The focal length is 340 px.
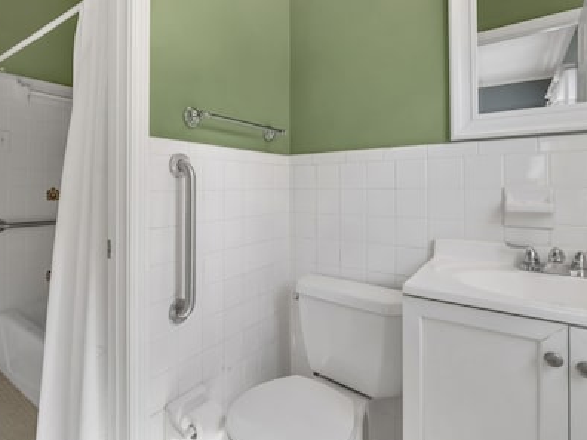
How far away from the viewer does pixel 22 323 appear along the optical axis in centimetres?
182

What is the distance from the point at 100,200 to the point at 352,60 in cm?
123

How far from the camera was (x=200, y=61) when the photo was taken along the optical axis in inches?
47.9

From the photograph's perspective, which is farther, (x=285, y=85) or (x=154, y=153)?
(x=285, y=85)

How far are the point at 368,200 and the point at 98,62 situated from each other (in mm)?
1206

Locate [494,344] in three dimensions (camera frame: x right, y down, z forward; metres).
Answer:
(0.48, 0.30, 0.98)

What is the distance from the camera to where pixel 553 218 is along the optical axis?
51.3 inches

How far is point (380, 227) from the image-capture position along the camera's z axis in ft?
5.07

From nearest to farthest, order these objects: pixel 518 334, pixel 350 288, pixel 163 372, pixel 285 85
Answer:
pixel 518 334 < pixel 163 372 < pixel 350 288 < pixel 285 85

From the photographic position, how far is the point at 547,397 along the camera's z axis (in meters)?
0.94

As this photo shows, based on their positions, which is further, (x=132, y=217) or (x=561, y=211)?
(x=561, y=211)

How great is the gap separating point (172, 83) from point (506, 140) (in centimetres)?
119

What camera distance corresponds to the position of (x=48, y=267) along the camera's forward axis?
7.33 ft

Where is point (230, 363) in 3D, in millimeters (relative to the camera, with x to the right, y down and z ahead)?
(-275, 575, 1446)

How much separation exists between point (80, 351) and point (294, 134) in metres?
1.31

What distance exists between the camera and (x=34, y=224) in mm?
2095

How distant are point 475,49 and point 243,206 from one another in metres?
1.05

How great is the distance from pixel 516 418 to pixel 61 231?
143cm

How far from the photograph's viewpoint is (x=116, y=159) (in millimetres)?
996

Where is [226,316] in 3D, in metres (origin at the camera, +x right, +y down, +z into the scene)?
(-0.29, 0.38, 1.40)

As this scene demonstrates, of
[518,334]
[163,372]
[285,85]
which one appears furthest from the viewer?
[285,85]

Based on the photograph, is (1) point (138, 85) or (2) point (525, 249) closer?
(1) point (138, 85)

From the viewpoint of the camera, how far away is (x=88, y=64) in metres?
1.12
